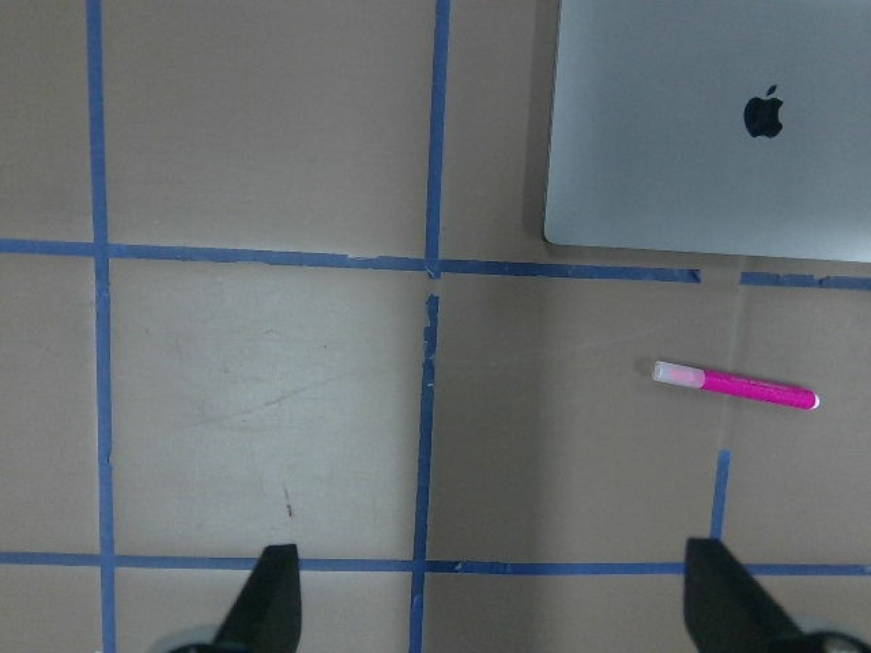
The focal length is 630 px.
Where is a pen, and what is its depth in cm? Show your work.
Pixel: (735, 388)
Edges: (654, 369), (819, 401)
Apparent size = sqrt((819 - 654)^2 + (401 - 369)^2) = 168 px
True size ≈ 13.5 cm
Distance = focal length * true size / apparent size = 630 * 13.5 / 168 = 50.6 cm
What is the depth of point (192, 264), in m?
0.460
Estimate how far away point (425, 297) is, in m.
0.473
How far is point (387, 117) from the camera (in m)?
0.452
